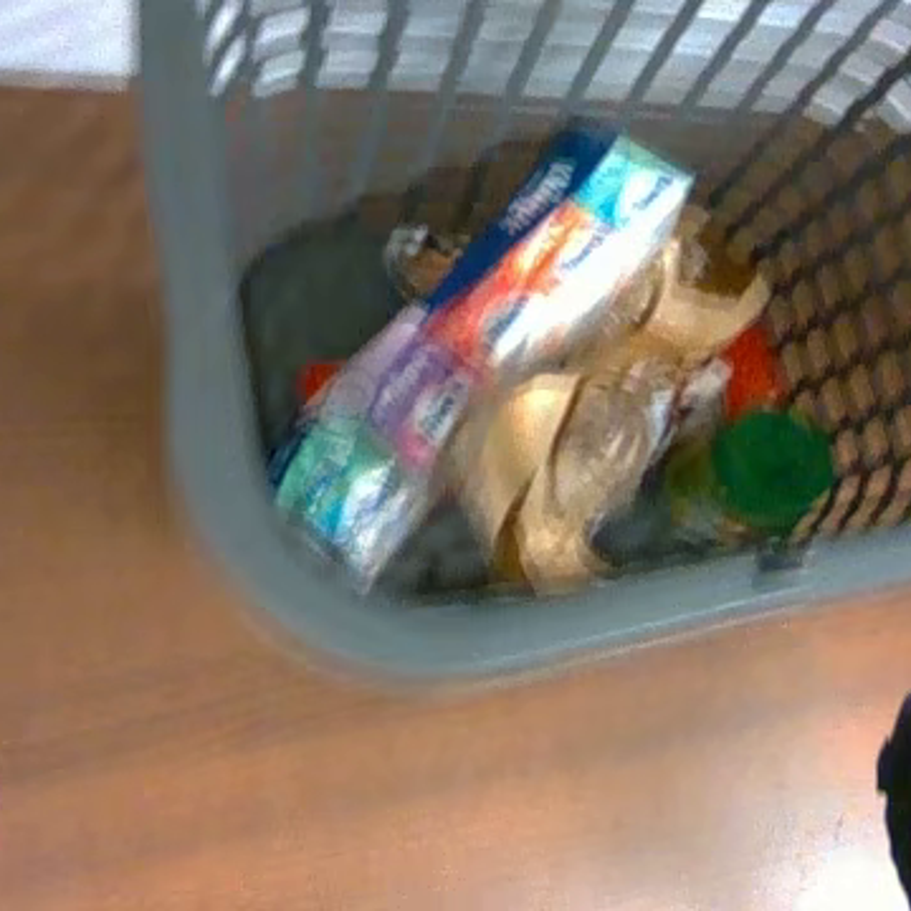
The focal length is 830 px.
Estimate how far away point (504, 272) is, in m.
0.397
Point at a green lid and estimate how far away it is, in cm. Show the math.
Pixel: (768, 451)
Edge pixels: (727, 429), (812, 504)
Size in the image = sqrt((812 - 727)^2 + (504 - 429)^2) = 113 px
Physical size ≈ 6.3 cm
Depth = focal length * physical size / size in the image = 830 * 6.3 / 113 = 46.3 cm
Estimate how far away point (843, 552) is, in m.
0.251
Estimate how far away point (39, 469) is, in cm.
45.0
